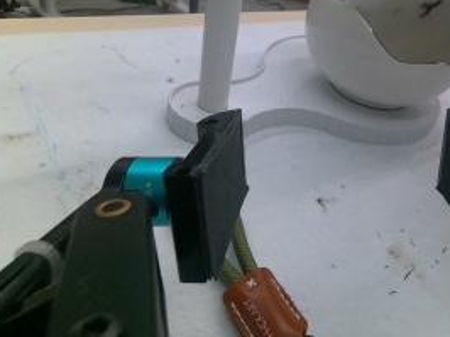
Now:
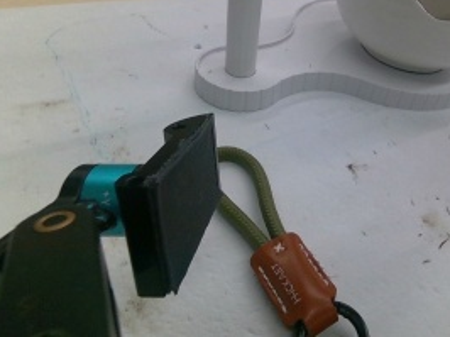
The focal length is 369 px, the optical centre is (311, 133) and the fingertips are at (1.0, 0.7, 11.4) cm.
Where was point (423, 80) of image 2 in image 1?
[387, 116]
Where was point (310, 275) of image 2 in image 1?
[282, 309]
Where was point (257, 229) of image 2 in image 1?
[230, 265]
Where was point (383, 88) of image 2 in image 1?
[350, 124]
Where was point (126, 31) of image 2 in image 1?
[96, 63]
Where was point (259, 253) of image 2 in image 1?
[232, 289]
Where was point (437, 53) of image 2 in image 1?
[400, 92]
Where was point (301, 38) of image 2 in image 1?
[272, 74]
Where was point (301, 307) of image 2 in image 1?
out of view
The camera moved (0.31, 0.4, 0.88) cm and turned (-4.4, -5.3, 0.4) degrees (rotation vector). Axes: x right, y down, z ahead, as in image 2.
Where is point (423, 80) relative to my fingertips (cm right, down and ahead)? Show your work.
In image 1: (387, 116)
Lens distortion: small
Corrected for the turn = (387, 116) rotated by (4.4, 5.3, -0.4) degrees = (424, 86)
Disparity in y = 86 - 80 = 6 px, too small to triangulate
Depth ≈ 28.5 cm
Right of the camera = (x - centre x) × depth / focal length = (423 - 311) × 28.5 / 369 = 8.7 cm
Down from the camera = (y - centre y) × depth / focal length = (80 - 133) × 28.5 / 369 = -4.1 cm
Offset = (right, down, depth) - fingertips = (8.7, -4.1, 28.5) - (1.0, 0.7, 11.4) = (7.7, -4.8, 17.1) cm
Between the fingers? no
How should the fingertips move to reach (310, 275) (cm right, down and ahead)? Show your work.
In image 1: (282, 309)
Lens distortion: small
Corrected for the turn = (282, 309) rotated by (4.4, 5.3, -0.4) degrees = (318, 275)
Disparity in x = 318 - 310 = 8 px, too small to triangulate
Depth ≈ 14.8 cm
Right of the camera = (x - centre x) × depth / focal length = (310 - 311) × 14.8 / 369 = 0.0 cm
Down from the camera = (y - centre y) × depth / focal length = (275 - 133) × 14.8 / 369 = 5.7 cm
Offset = (right, down, depth) - fingertips = (0.0, 5.7, 14.8) - (1.0, 0.7, 11.4) = (-1.0, 5.0, 3.4) cm
Between the fingers? no
